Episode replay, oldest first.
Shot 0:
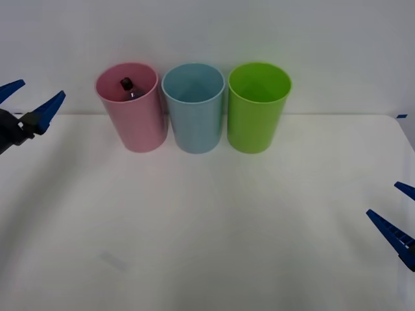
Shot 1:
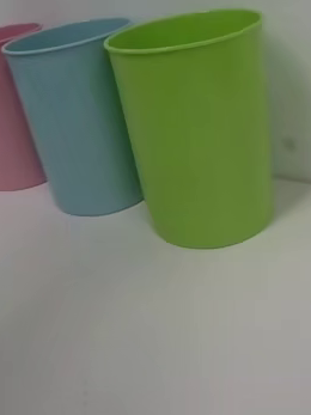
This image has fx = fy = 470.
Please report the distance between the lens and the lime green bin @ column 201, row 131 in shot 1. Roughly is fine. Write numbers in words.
Forty-four centimetres
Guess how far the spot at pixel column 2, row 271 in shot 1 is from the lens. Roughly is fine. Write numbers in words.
Fifty-four centimetres
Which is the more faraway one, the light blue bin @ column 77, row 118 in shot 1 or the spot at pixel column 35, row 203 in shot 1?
The spot at pixel column 35, row 203 in shot 1
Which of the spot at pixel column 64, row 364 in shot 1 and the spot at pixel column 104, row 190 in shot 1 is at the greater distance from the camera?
The spot at pixel column 104, row 190 in shot 1
